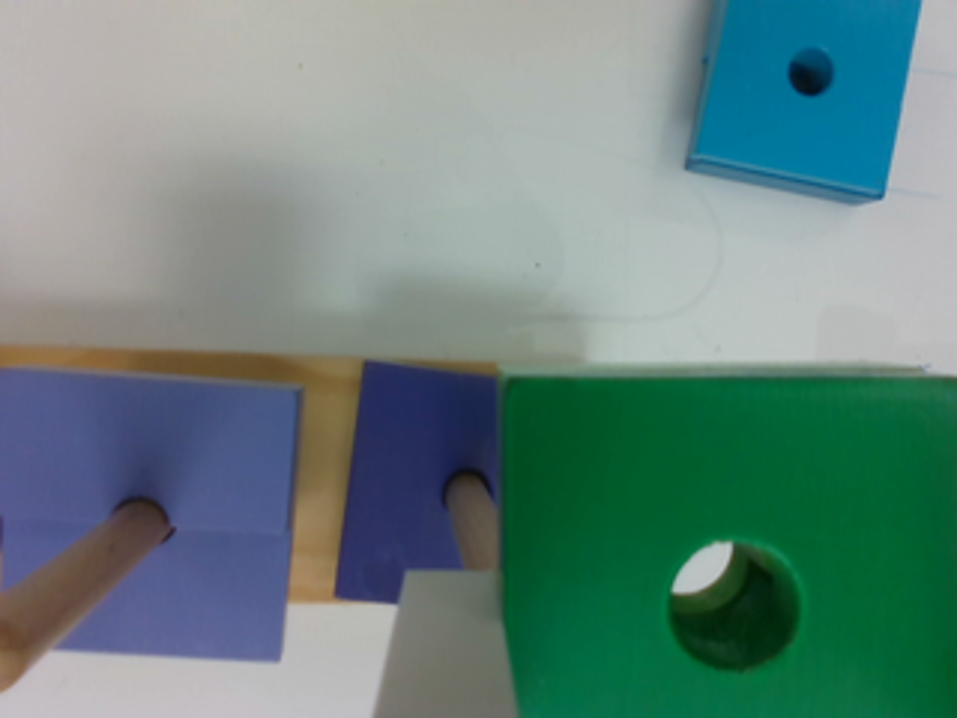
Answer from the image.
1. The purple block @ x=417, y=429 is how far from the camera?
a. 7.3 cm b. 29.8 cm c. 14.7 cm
b. 29.8 cm
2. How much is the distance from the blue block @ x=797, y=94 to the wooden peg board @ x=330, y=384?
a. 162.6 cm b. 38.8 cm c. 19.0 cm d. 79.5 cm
c. 19.0 cm
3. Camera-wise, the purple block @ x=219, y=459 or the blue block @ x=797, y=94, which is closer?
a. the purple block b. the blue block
a. the purple block
